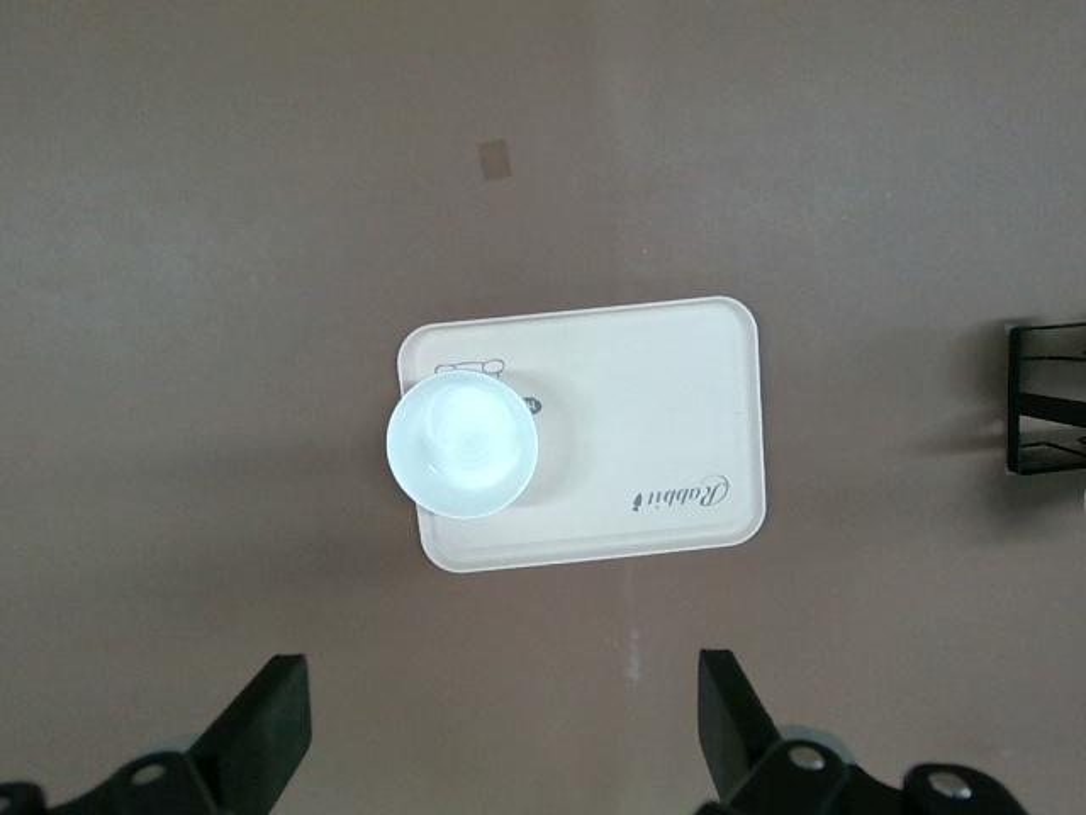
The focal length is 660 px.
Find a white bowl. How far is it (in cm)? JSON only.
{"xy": [464, 444], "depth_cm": 55.9}
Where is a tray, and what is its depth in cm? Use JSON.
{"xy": [679, 408], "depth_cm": 57.3}
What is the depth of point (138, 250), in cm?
54.6
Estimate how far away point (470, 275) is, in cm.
55.3
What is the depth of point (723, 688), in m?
0.13
